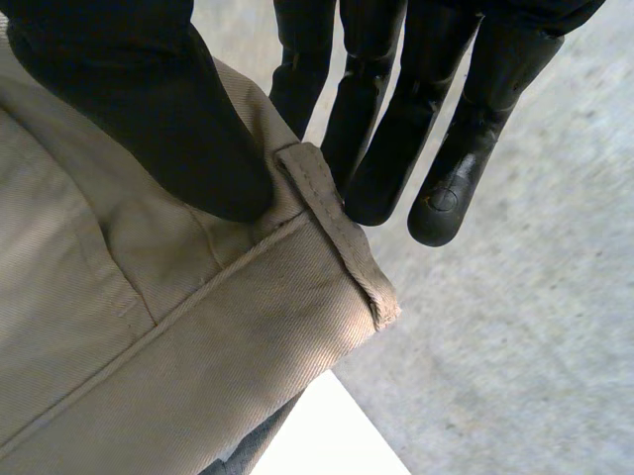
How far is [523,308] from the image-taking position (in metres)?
0.585

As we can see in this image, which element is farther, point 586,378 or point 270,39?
point 270,39

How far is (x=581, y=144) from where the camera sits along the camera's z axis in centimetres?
56.0

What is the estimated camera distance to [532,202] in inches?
22.98

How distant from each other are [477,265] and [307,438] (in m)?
0.365

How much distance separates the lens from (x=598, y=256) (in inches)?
21.58

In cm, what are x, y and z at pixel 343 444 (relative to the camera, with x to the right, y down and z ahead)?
(4.5, 32.0, 58.9)

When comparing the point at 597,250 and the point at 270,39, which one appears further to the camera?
the point at 270,39

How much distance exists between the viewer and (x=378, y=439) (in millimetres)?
650

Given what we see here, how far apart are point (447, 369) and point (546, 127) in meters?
0.404

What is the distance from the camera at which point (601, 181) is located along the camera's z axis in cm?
54.9

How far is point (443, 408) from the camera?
62.7 centimetres

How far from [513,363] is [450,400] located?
115 millimetres

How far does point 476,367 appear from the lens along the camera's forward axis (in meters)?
0.608

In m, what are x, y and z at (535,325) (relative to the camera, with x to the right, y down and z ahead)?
(0.331, 0.136, 0.578)

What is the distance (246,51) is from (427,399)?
0.729m

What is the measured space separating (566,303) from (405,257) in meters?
0.240

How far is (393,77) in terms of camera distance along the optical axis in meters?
0.673

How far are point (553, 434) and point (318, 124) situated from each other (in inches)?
24.49

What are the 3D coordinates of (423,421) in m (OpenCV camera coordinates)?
(0.181, 0.308, 0.639)
